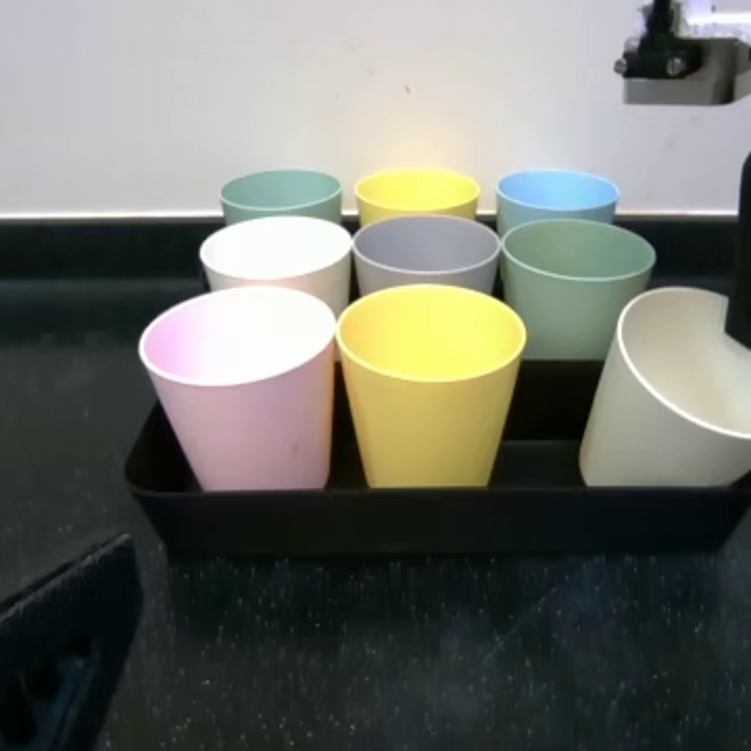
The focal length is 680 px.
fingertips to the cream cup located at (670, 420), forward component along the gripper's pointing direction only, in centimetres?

In the pointing direction, the distance still to close between the jaws and the cream cup located at (670, 420) is 14.7 centimetres.

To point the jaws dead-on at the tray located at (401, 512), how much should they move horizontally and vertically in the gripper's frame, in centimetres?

In the gripper's frame, pointing the fingers straight at the tray located at (401, 512) calls for a shift of 1.9 centimetres to the left and 9.2 centimetres down.

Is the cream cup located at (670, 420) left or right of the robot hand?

With respect to the fingers, the cream cup located at (670, 420) is located on the right.

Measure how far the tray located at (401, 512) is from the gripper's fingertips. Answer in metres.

Right now, the tray located at (401, 512) is 0.171 metres from the gripper tips.

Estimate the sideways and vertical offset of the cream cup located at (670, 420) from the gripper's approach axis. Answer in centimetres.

The in-plane displacement from the gripper axis to the cream cup located at (670, 420) amounts to 7.9 centimetres to the right and 4.9 centimetres down.

